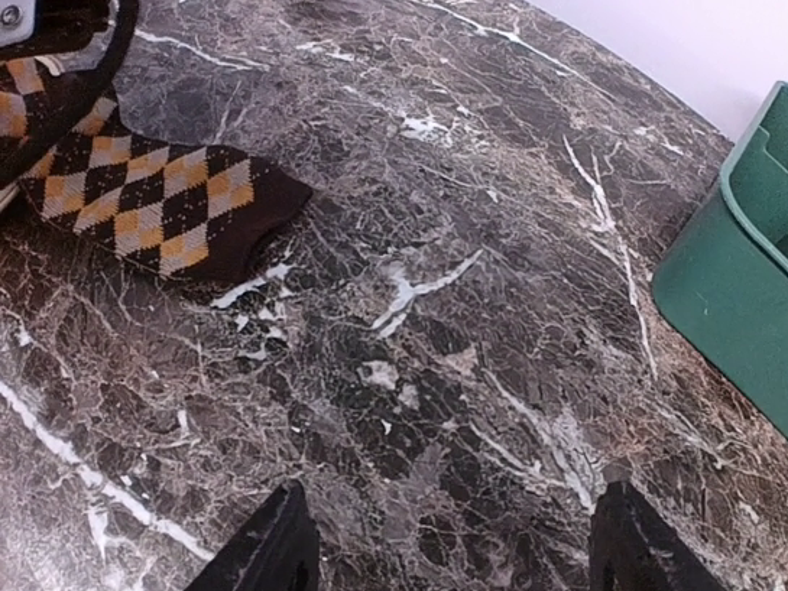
the sock side relative to gripper (left/right) ... left
forward distance from the gripper tips along the gripper's axis to the sock ... 154 mm
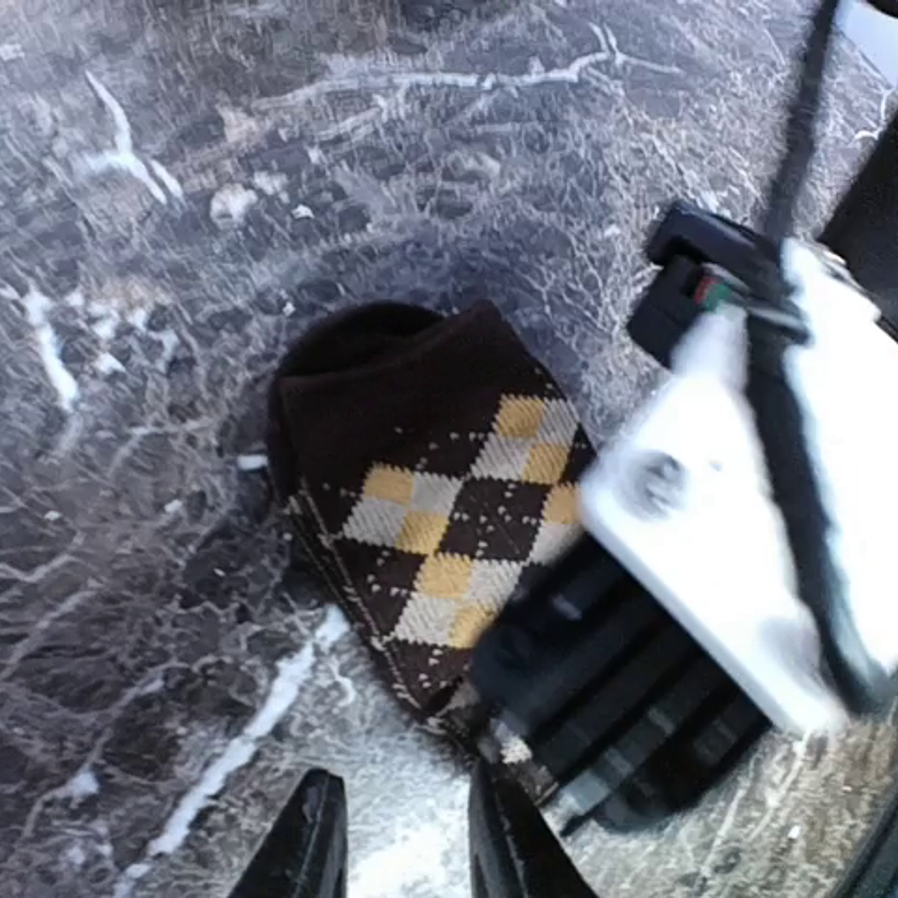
forward distance from the gripper tips along the gripper's axis to the dark brown sock ... 86 mm
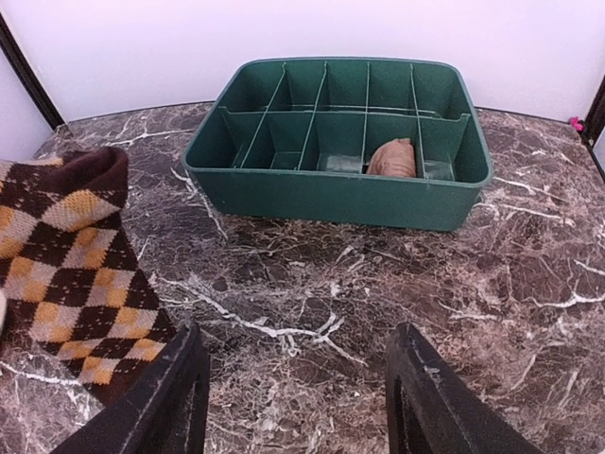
forward distance from the gripper tips along the gripper's axis to the sock ... 48 mm
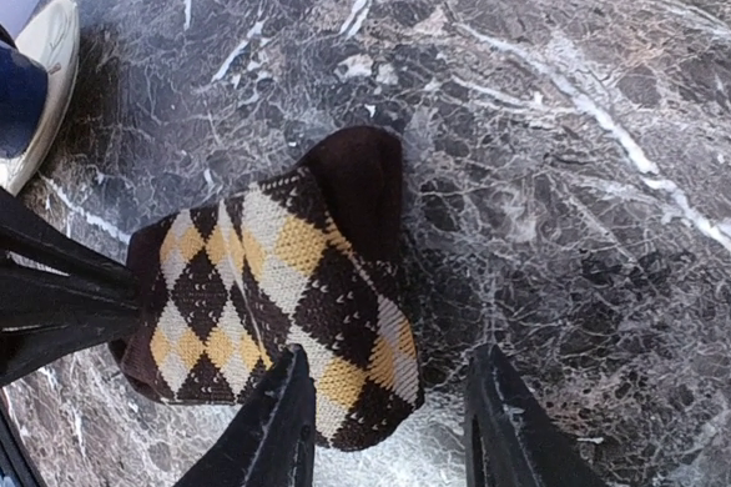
forward distance from the gripper tips along the gripper's axis to the dark blue cup ... 176 mm
